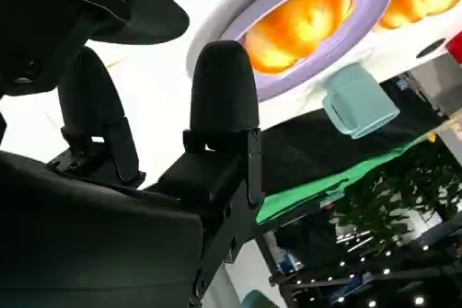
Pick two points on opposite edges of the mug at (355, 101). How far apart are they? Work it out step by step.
Actual size ≈ 8.6 cm
Edges: (331, 121), (378, 84)
Size in pixels = √((378 - 331)² + (121 - 84)²) = 60 px
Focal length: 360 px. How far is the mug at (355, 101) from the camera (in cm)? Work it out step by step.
Distance = focal length × actual size / size in pixels = 360 × 8.6 / 60 = 51.6 cm
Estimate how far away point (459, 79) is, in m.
1.774
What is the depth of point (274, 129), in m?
0.972
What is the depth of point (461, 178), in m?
3.378
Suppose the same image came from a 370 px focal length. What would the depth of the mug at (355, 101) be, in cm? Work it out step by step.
Distance = focal length × actual size / size in pixels = 370 × 8.6 / 60 = 53.0 cm
